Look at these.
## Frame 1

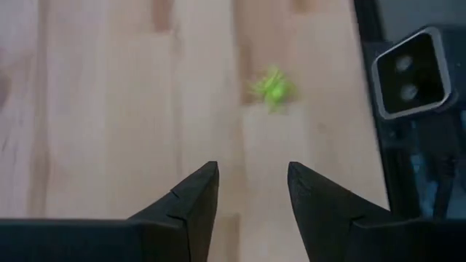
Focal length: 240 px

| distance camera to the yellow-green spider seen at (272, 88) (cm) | 16 |
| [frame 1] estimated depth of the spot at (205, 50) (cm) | 16 |
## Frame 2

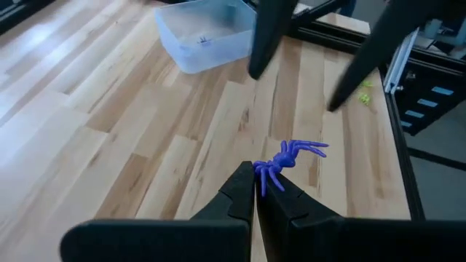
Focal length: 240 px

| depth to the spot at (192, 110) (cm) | 39 |
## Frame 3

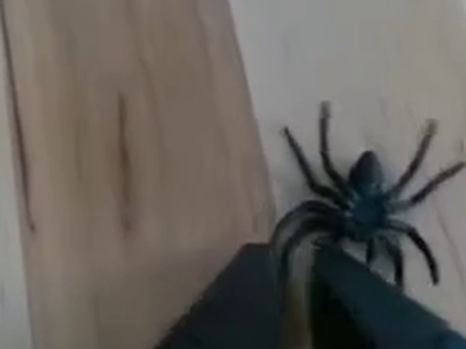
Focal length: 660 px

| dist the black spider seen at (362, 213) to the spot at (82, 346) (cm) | 4 |
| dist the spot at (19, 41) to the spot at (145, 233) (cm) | 4 |
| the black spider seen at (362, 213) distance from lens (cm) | 10 |
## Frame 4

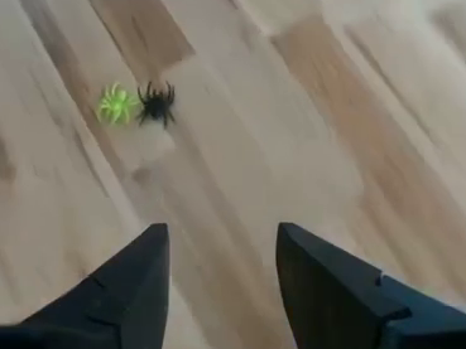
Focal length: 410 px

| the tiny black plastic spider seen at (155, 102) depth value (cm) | 27 |
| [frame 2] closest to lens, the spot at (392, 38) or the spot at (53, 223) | spot at (392, 38) |
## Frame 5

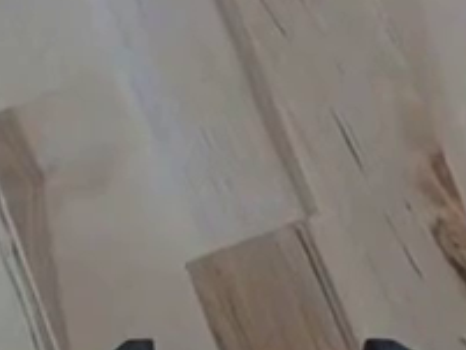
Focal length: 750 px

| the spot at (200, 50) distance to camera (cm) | 24 |
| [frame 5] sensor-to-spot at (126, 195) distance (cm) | 23 |
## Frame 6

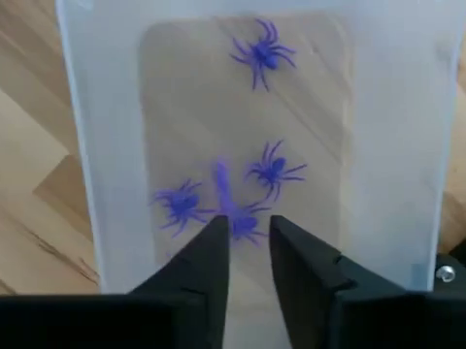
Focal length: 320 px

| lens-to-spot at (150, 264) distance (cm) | 18 |
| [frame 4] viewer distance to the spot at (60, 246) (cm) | 25 |
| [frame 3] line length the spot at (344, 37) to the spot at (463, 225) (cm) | 3 |
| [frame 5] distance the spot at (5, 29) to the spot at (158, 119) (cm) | 5 |
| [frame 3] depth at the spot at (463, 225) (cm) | 9 |
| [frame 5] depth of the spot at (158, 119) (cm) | 23 |
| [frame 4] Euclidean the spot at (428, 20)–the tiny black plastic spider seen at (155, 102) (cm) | 18 |
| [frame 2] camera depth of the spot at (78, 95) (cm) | 37 |
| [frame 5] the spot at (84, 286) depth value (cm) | 22 |
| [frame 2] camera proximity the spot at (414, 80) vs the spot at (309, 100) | spot at (309, 100) |
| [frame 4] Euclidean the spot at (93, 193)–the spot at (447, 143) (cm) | 22 |
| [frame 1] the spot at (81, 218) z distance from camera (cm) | 14 |
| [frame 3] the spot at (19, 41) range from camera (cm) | 11 |
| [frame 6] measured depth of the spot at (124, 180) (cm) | 17 |
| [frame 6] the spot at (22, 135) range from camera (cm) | 16 |
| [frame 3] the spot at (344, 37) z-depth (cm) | 10 |
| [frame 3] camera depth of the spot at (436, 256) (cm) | 9 |
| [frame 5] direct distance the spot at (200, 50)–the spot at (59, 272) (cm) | 8 |
